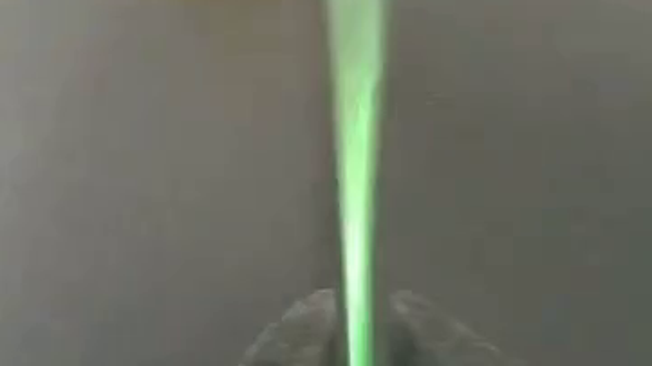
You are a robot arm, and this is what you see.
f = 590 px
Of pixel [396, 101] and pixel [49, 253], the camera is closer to pixel [49, 253].
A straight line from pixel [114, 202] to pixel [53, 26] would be 55 millimetres long.
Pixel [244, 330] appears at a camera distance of 144 millimetres.
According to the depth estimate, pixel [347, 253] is 155 millimetres from the camera.
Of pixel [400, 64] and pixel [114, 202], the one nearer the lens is pixel [114, 202].
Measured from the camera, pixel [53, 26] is 163 millimetres away.
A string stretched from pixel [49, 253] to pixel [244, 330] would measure 52 millimetres.
